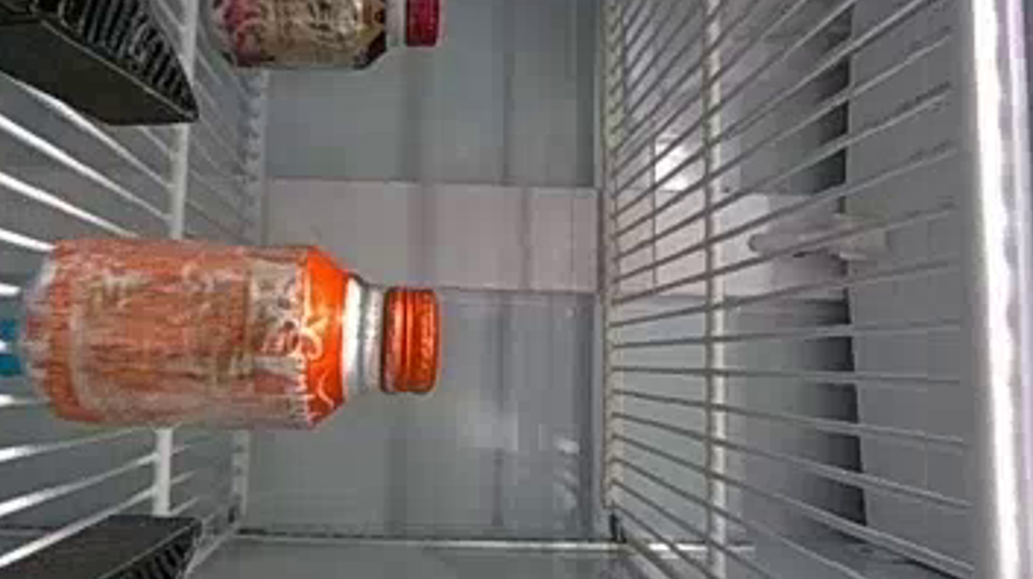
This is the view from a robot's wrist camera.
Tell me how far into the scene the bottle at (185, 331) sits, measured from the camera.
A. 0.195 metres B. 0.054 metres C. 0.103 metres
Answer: A
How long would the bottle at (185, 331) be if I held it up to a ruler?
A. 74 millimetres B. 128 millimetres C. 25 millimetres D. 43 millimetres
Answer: B
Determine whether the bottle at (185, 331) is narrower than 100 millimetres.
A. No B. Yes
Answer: B
